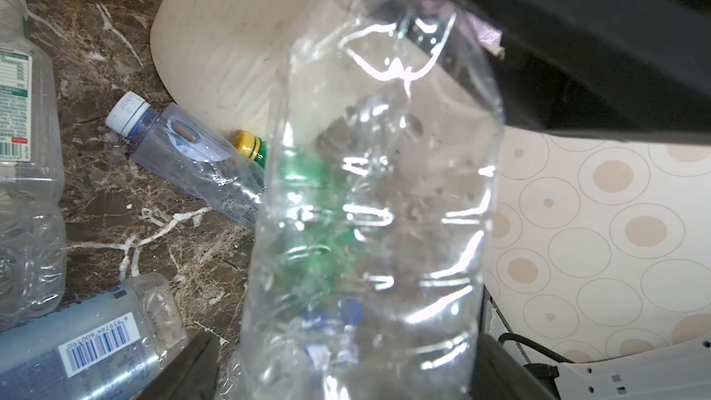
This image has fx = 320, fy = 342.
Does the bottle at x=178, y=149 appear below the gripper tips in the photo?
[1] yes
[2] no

2

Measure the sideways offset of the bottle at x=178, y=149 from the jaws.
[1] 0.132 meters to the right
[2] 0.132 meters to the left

2

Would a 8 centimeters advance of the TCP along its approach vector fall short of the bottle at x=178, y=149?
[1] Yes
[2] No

1

